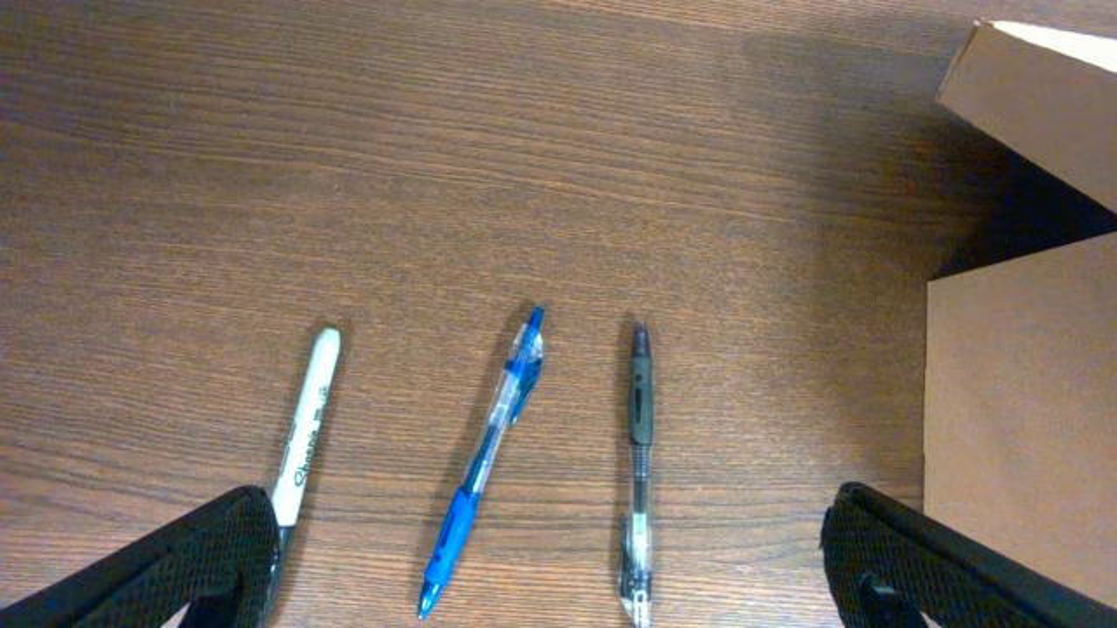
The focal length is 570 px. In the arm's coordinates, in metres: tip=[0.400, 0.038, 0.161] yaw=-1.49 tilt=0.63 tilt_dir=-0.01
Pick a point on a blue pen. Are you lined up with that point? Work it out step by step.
Blue pen: at (526, 358)
Spot straight below the gripper: (531, 449)
Error right in the image ≈ -0.004 m
Error up in the image ≈ 0.041 m
Image right, in the arm's axes = (cos(yaw), sin(yaw)) = (cos(-1.49), sin(-1.49)) = (0.081, -0.997)
Image up, in the arm's axes = (-sin(yaw), cos(yaw)) = (0.997, 0.081)
Move = error right × image right + error up × image up = -0.004 × (0.081, -0.997) + 0.041 × (0.997, 0.081) = (0.041, 0.007) m
New position = tip + move = (0.400, 0.038) + (0.041, 0.007) = (0.441, 0.045) m
Length of the move = √(0.041² + 0.007²) = 0.042 m
Lined up (within 0.02 m)? 0.042 ≥ 0.02, so no
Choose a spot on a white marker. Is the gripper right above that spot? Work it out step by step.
White marker: at (288, 489)
Spot straight below the gripper: (531, 449)
Error right in the image ≈ -0.105 m
Error up in the image ≈ -0.017 m
Image right, in the arm's axes = (cos(yaw), sin(yaw)) = (cos(-1.49), sin(-1.49)) = (0.081, -0.997)
Image up, in the arm's axes = (-sin(yaw), cos(yaw)) = (0.997, 0.081)
Move = error right × image right + error up × image up = -0.105 × (0.081, -0.997) + (-0.017) × (0.997, 0.081) = (-0.025, 0.103) m
New position = tip + move = (0.400, 0.038) + (-0.025, 0.103) = (0.375, 0.141) m
Length of the move = √((-0.025)² + 0.103²) = 0.106 m
Lined up (within 0.02 m)? 0.106 ≥ 0.02, so no
